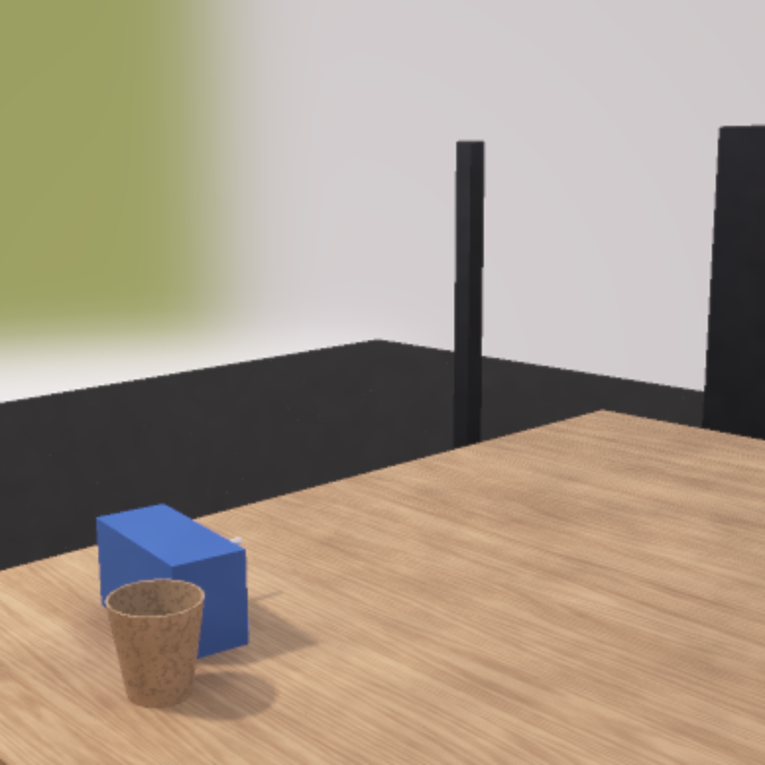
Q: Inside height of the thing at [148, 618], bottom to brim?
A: about 1.8 inches
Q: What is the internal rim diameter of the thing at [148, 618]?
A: about 1.8 inches
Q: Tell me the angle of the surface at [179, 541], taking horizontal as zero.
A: about 0 deg
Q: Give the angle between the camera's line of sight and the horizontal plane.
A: about 12 deg
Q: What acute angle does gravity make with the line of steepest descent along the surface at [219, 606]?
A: about 0 deg
